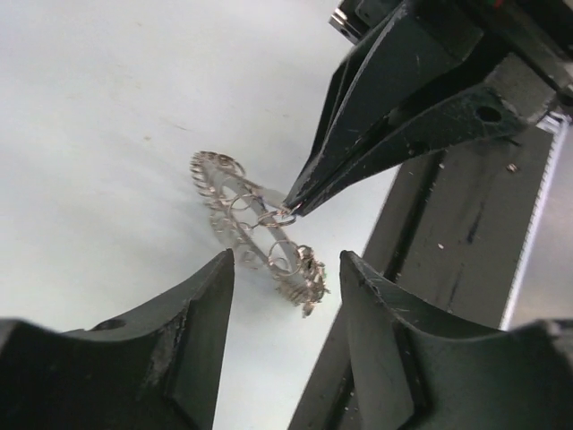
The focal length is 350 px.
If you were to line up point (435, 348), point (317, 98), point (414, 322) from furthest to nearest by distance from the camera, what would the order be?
point (317, 98), point (414, 322), point (435, 348)

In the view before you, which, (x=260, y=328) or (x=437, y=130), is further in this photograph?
(x=260, y=328)

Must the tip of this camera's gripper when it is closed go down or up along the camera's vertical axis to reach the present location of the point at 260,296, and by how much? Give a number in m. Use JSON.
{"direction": "down", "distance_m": 0.057}

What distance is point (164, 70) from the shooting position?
370 mm

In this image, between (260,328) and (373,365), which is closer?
(373,365)

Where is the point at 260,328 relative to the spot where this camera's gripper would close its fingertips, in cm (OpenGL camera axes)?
(-2.6, -8.6, -17.7)

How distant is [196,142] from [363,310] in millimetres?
294

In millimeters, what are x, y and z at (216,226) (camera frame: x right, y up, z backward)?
(-71, -8, -341)

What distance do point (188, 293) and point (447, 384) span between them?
6.8cm

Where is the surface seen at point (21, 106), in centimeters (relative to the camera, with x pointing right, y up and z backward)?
(-26.4, 11.0, -34.1)

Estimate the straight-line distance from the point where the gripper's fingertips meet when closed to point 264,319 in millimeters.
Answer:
197

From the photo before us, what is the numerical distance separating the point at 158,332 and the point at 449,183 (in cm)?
37.8

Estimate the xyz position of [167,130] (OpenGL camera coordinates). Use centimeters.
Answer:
(-12.4, 8.9, -35.6)

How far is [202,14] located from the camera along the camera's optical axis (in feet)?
1.280

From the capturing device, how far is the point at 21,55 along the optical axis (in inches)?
13.87

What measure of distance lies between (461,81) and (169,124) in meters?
0.310

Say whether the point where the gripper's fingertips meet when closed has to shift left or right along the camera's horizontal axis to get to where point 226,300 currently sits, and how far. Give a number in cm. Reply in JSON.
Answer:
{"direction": "left", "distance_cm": 2.3}

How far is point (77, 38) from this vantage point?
0.364 meters

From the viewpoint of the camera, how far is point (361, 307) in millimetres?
112

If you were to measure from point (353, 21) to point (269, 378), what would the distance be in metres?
0.289

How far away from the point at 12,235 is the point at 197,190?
0.557ft

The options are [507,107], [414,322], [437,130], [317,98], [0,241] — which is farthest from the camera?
[317,98]

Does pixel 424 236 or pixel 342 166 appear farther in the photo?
pixel 424 236

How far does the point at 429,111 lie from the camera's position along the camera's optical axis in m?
0.122

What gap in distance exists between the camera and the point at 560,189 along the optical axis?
40.1 cm

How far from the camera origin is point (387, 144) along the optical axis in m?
0.141

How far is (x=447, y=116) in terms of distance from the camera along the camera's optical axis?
4.73 inches
